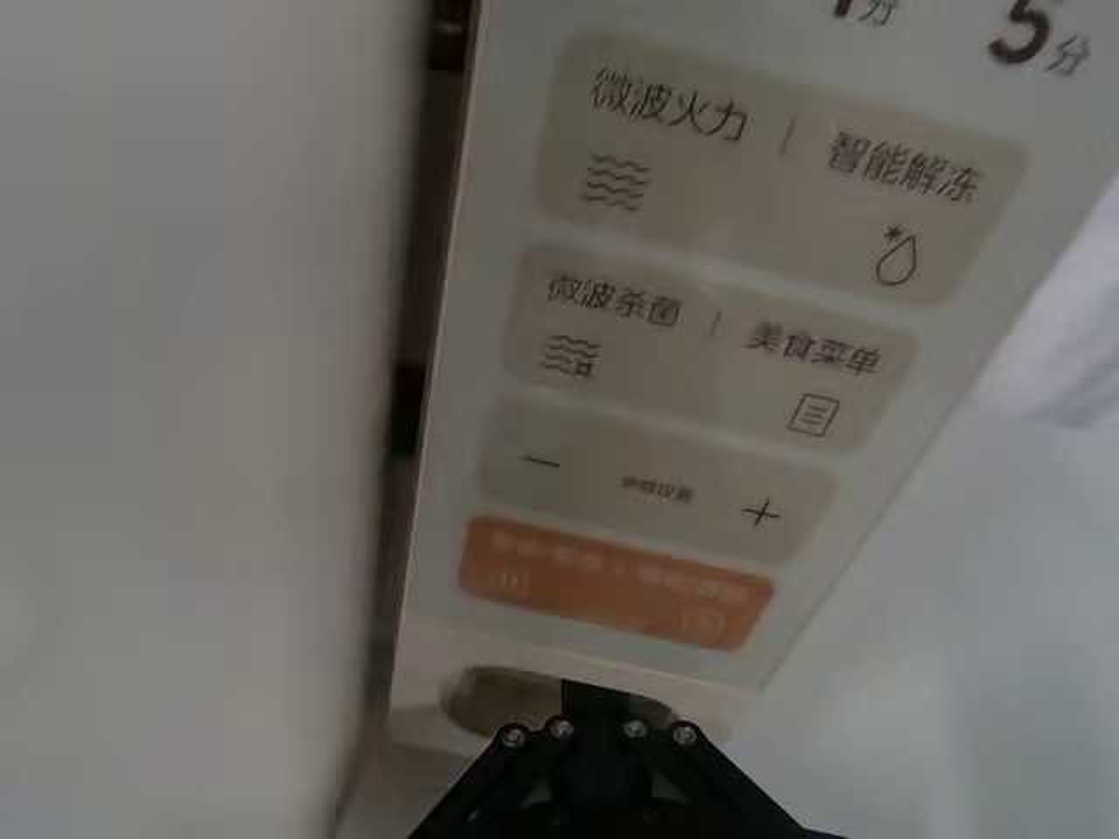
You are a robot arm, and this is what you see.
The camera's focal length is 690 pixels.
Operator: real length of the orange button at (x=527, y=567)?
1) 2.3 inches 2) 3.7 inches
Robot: 1
